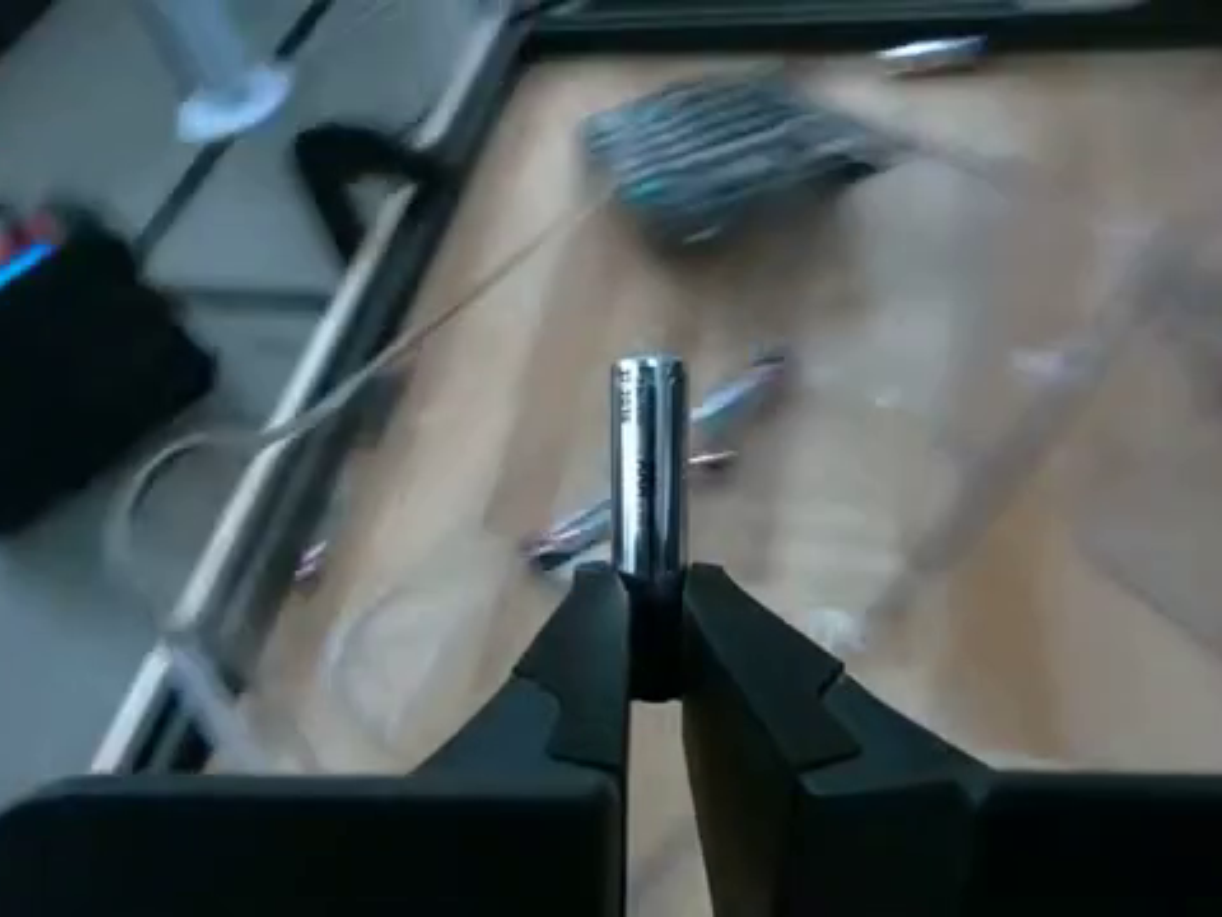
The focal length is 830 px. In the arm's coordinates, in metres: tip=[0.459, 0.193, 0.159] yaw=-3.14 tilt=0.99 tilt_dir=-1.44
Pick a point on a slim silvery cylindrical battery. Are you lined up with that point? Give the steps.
Slim silvery cylindrical battery: pixel (645, 492)
Where the gripper would land if lowered vertically: (662, 610)
Error right in the image ≈ 0.001 m
Error up in the image ≈ 0.007 m
Image right, in the arm's axes = (cos(yaw), sin(yaw)) = (cos(-3.14), sin(-3.14)) = (-1.000, -0.002)
Image up, in the arm's axes = (-sin(yaw), cos(yaw)) = (0.002, -1.000)
Move = error right × image right + error up × image up = 0.001 × (-1.000, -0.002) + 0.007 × (0.002, -1.000) = (-0.001, -0.007) m
Target = tip + move = (0.459, 0.193) + (-0.001, -0.007) = (0.458, 0.186) m
Distance to move = √((-0.001)² + (-0.007)²) = 0.007 m
Lined up (within 0.02 m)? 0.007 < 0.02, so yes
